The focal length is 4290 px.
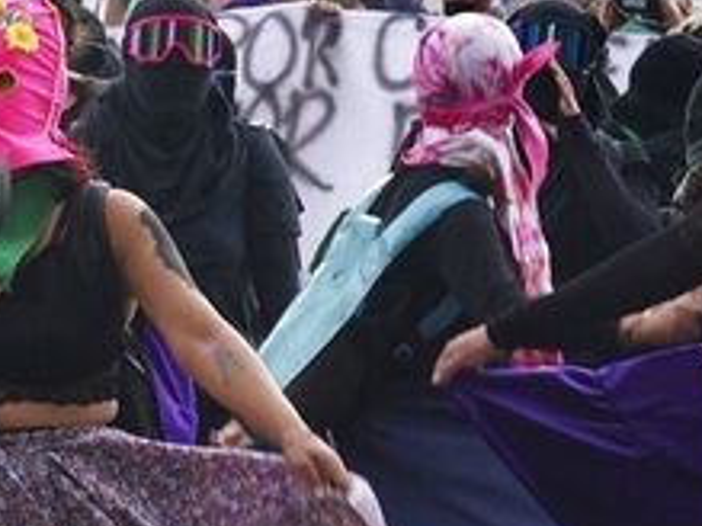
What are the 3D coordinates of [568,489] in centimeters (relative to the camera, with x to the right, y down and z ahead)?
(37, 39, 733)

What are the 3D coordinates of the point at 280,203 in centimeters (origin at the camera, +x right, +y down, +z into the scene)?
(-16, -14, 986)

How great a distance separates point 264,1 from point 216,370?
7.75m

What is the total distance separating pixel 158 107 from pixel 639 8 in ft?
18.8

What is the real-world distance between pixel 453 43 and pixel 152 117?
175 centimetres

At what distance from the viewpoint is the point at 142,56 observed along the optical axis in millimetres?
9741

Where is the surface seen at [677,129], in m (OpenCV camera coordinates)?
(0.84, -0.34, 11.02)

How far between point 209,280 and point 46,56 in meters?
2.89

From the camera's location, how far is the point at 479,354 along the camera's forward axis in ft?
23.3

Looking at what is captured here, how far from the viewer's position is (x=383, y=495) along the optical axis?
26.2 feet

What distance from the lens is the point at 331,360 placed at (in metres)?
7.97

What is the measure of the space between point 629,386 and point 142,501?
954 mm

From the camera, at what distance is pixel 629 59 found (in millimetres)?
14400

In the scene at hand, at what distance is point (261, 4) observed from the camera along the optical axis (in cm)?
1423

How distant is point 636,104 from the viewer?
1110cm

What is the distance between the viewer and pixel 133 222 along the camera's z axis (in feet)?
22.2

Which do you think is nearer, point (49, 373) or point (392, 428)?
point (49, 373)

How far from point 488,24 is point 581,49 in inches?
109

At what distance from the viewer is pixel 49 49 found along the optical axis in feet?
22.8
